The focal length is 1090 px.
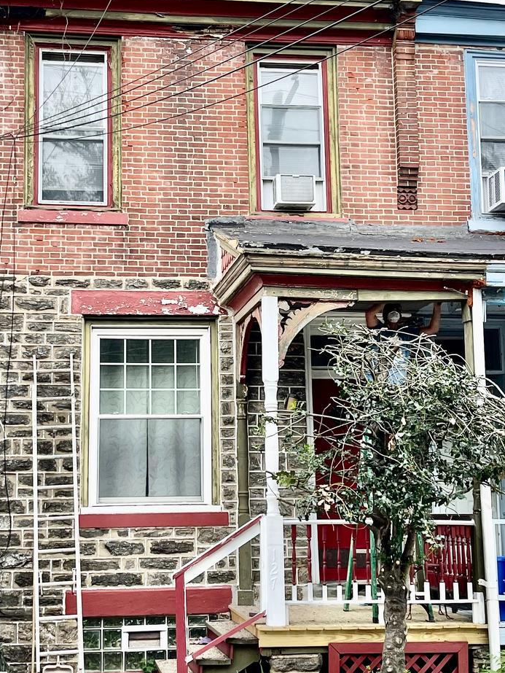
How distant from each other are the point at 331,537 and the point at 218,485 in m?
1.41

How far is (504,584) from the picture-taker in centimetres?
1098

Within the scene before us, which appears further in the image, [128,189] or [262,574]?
[128,189]

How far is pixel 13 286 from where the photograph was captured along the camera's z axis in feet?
38.2

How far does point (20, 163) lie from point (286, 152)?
3.05m

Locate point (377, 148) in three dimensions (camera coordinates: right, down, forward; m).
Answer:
(1.45, -2.19, 12.76)

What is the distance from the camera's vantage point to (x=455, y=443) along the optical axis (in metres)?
9.04

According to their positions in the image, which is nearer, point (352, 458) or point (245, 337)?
point (352, 458)

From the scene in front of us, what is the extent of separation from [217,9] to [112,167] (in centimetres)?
223

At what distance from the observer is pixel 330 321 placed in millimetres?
11916

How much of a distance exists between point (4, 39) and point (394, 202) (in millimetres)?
4783

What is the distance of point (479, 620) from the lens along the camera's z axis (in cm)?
1004

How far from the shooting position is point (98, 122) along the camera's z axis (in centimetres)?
1228

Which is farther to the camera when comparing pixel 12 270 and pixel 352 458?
pixel 12 270

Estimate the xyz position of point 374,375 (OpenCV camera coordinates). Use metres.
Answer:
(1.03, 0.33, 9.32)

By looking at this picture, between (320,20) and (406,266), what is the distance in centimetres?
397

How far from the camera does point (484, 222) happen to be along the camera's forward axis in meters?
12.9

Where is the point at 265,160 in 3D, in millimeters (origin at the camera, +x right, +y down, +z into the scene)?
(151, -2027, 12594)

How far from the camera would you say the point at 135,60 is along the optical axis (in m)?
12.3

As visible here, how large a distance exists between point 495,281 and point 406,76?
3.34 m

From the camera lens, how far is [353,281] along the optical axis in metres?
10.3
